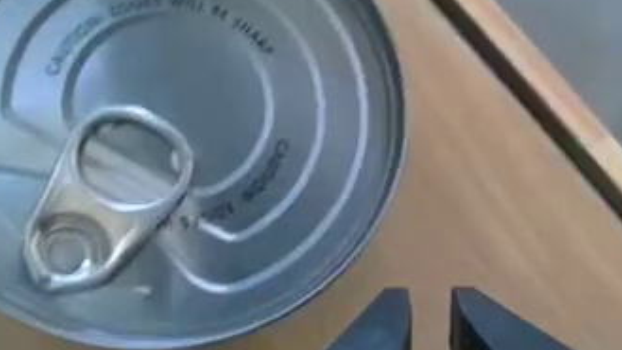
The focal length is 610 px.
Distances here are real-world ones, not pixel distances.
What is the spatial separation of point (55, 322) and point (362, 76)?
0.215ft

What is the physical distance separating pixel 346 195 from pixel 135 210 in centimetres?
3.5

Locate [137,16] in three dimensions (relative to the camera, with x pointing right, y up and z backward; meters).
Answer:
(-0.030, 0.028, -0.114)

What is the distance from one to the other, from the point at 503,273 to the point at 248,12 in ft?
0.272

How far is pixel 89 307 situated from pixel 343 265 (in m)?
0.041

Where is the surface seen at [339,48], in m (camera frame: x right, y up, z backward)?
(0.006, 0.023, -0.116)

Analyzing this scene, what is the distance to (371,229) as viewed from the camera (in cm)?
10.6

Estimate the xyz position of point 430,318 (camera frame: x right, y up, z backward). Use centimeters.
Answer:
(2.8, -3.3, -13.9)

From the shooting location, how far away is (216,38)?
0.379 ft

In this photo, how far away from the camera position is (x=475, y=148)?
0.493ft

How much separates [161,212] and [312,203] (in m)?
0.025

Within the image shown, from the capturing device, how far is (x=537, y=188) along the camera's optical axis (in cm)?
15.0

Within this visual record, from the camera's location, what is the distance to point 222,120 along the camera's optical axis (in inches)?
4.42

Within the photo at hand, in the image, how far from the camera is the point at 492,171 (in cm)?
14.9

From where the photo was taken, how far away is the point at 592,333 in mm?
142

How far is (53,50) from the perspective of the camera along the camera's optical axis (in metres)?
0.110

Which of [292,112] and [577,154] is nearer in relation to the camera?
[292,112]

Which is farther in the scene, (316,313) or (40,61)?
(316,313)

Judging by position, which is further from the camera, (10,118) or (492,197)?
(492,197)

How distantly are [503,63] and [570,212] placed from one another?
1.67 inches

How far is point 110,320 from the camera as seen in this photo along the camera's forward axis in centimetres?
10.3
